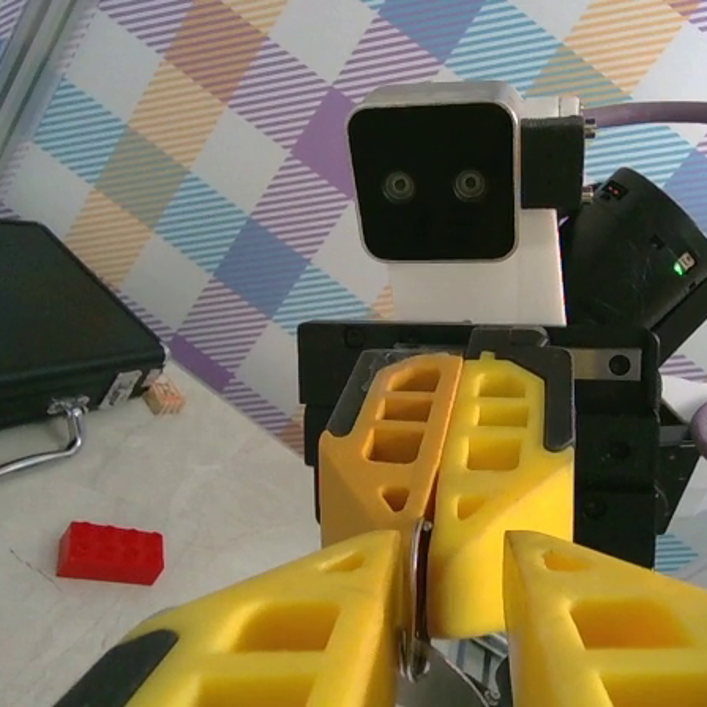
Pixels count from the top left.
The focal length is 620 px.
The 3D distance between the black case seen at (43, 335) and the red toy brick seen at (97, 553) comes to 181 mm.
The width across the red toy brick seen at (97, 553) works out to 34 mm.
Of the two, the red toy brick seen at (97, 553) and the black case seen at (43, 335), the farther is the black case.
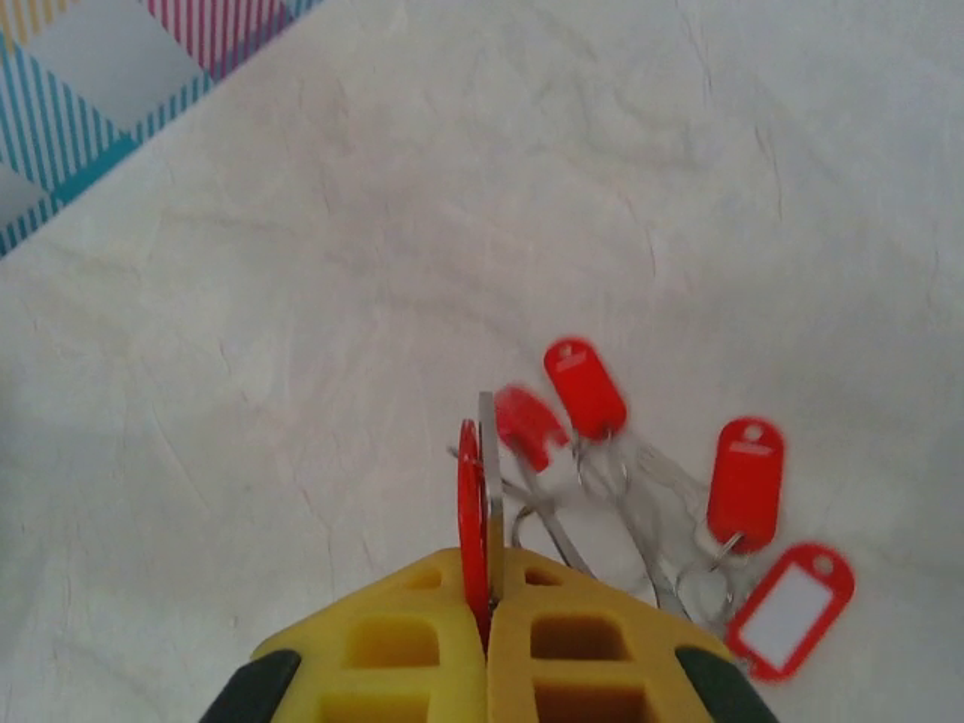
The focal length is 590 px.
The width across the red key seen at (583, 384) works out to 21 mm.
